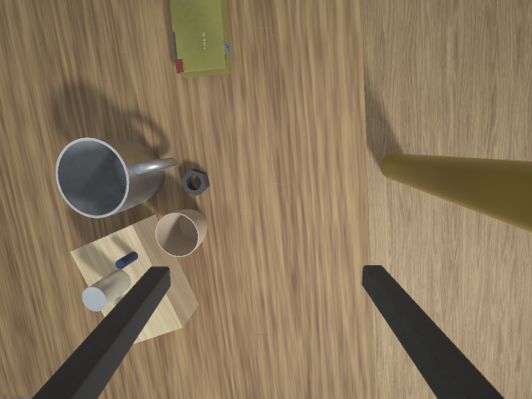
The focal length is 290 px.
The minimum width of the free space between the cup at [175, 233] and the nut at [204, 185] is 1.7 cm.
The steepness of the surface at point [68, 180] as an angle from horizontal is 90 deg.
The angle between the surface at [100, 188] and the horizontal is 86 deg.
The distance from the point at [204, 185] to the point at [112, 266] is 13.3 cm.
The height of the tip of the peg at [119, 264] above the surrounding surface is 2.3 cm.
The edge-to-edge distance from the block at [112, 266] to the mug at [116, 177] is 1.7 cm.
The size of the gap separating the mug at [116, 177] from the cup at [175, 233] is 2.9 cm.
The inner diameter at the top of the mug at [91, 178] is 7.0 cm.
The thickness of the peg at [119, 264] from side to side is 1.0 cm.
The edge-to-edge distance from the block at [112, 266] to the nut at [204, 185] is 5.5 cm.
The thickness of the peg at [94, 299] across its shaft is 2.6 cm.
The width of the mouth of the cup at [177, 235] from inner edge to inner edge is 4.5 cm.
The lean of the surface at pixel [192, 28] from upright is 90 deg.
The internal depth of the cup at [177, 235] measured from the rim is 4.2 cm.
